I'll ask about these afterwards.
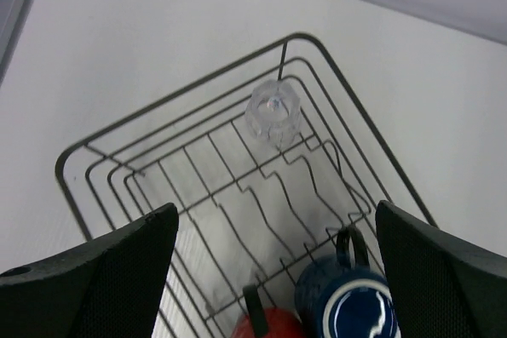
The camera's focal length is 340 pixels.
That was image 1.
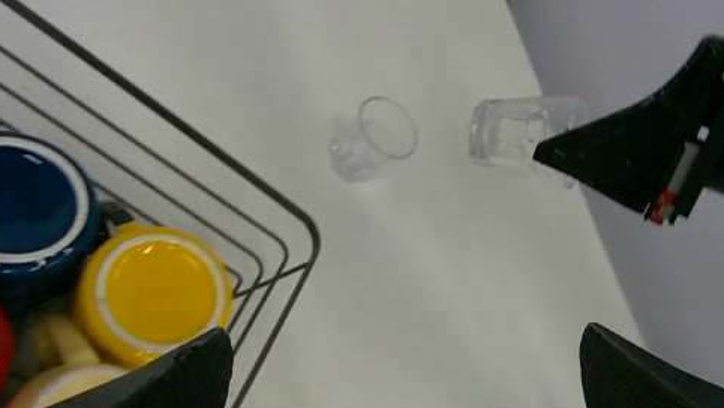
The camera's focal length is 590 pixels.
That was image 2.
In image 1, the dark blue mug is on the right.
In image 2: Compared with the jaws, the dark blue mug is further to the left in the image.
